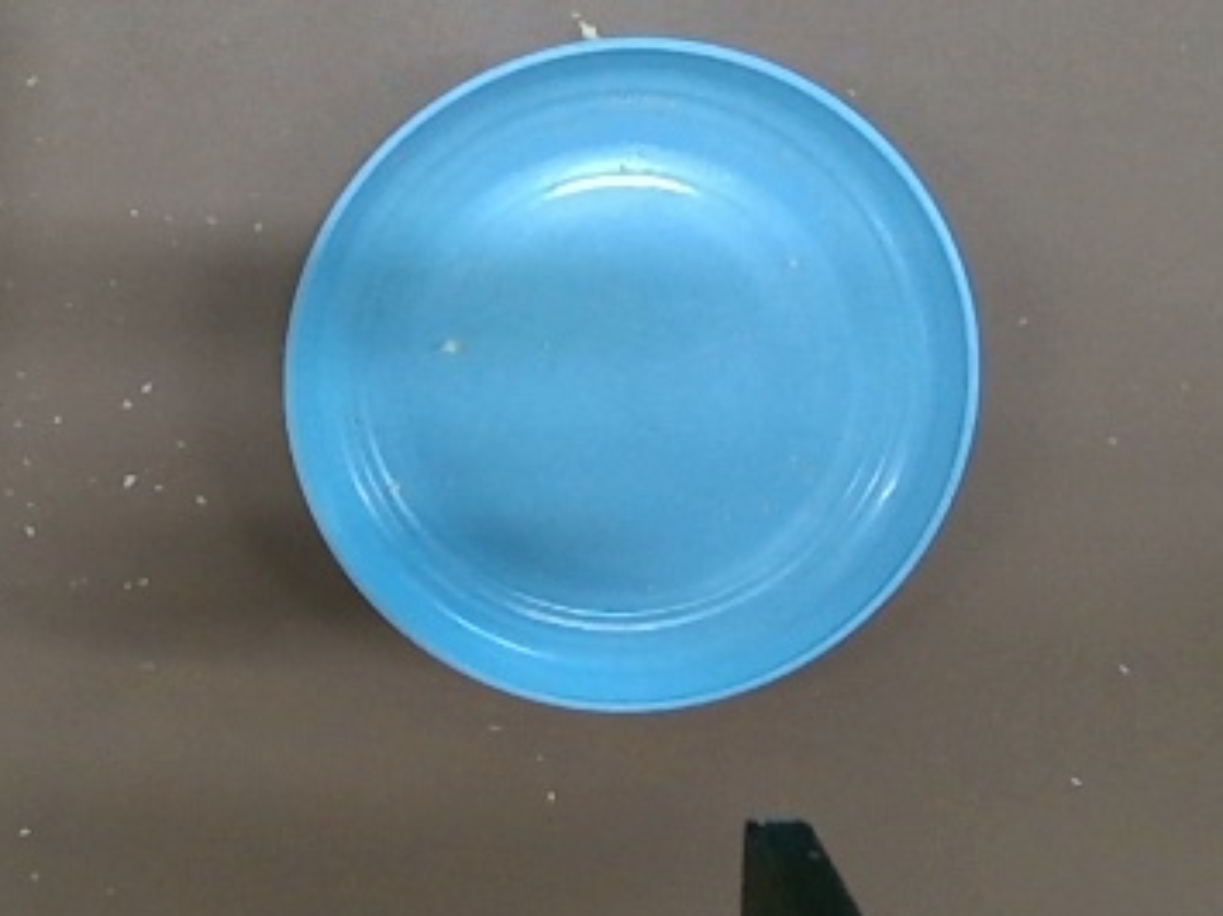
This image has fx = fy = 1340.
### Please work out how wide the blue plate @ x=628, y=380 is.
About 19.7 centimetres

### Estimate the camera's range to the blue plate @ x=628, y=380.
About 40.2 centimetres

